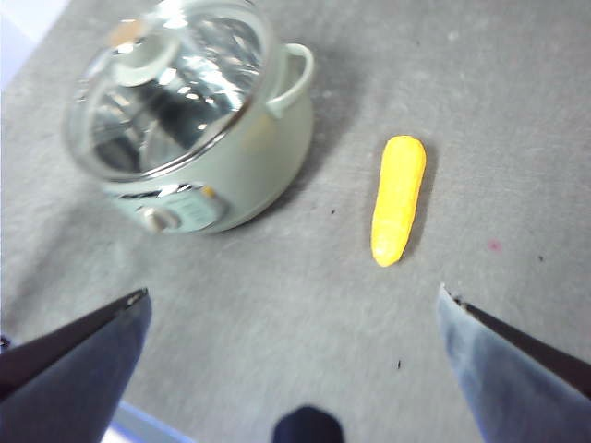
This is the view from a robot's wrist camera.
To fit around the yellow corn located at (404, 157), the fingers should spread 3.7 cm.
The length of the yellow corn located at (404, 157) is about 12.9 cm.
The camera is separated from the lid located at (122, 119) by 49.1 cm.
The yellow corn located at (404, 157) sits 40.1 cm from the camera.
